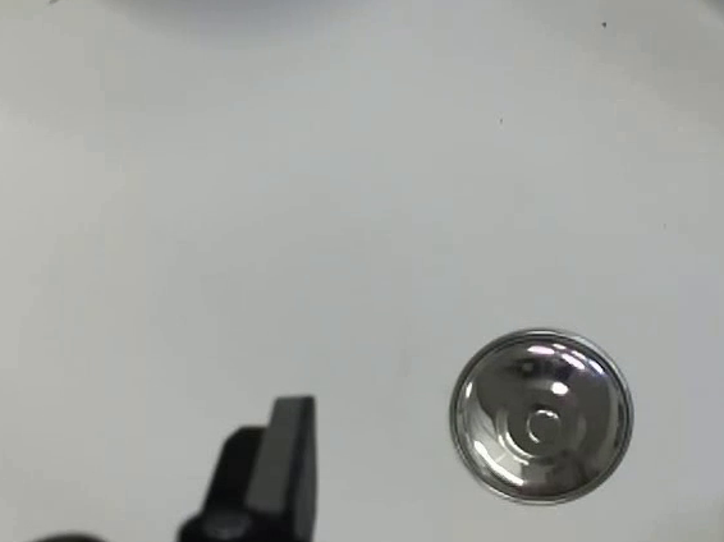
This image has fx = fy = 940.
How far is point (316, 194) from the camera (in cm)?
49.4
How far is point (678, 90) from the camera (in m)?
0.468
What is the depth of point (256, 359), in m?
0.509
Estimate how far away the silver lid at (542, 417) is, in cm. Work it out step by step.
True span ≈ 9.5 cm
Endpoints: (449, 417), (632, 417)
Apparent span = 632 - 449 = 183 px
Distance from the camera = focal length · true span / apparent span = 940 · 9.5 / 183 = 48.8 cm
